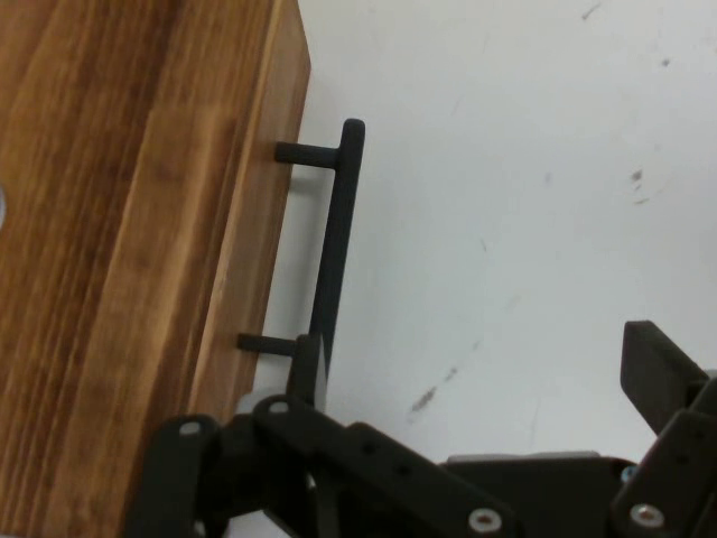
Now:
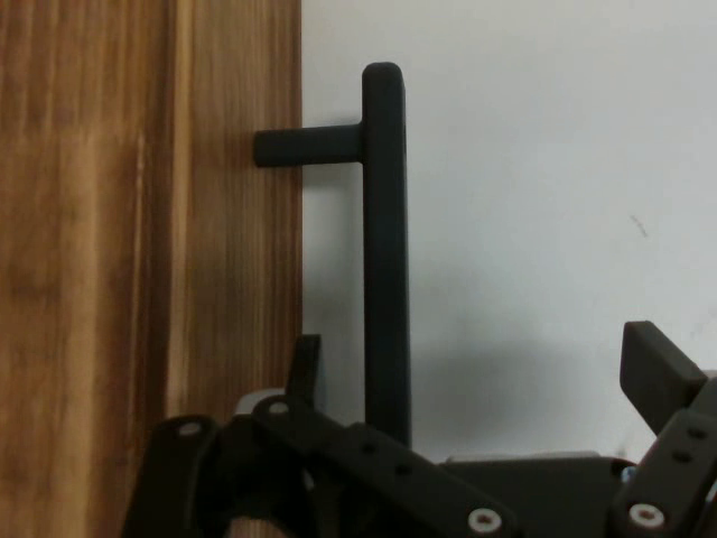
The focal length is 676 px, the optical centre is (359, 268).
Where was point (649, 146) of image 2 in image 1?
[501, 204]
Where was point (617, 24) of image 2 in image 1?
[495, 135]
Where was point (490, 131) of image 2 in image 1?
[415, 180]
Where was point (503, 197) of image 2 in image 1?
[416, 218]
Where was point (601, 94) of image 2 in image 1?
[479, 171]
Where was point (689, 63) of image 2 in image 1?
[530, 163]
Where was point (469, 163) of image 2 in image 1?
[400, 195]
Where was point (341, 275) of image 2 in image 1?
[311, 246]
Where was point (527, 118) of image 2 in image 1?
[437, 176]
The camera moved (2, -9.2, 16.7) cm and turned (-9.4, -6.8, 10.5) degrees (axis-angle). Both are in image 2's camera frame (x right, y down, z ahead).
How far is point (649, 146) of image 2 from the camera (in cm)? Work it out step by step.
Same point in image 1: (501, 204)
Lens distortion: small
Corrected for the turn = (501, 204) rotated by (9.4, 6.8, -10.5) degrees = (568, 51)
Disparity in y = 51 − 146 = -95 px
Pixels from centre = 51 − 268 = -217 px
Depth = (focal length × move down − pixels from centre × move ahead) / disparity = (676 × (-9.2) − (-217) × 16.7) / (-95) = (-6219.2 − (-3623.9)) / (-95) = -2595.3 / (-95) = 27.3 cm
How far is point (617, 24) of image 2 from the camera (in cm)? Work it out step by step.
Same point in image 1: (495, 135)
Lens distortion: small
Corrected for the turn = (495, 135) rotated by (9.4, 6.8, -10.5) degrees = (550, -23)
Disparity in x = 550 − 617 = -67 px
Pixels from centre = 550 − 359 = 191 px
Depth = (focal length × move right − pixels from centre × move ahead) / disparity = (676 × 2 − 191 × 16.7) / (-67) = (1352 − 3189.7) / (-67) = -1837.7 / (-67) = 27.4 cm
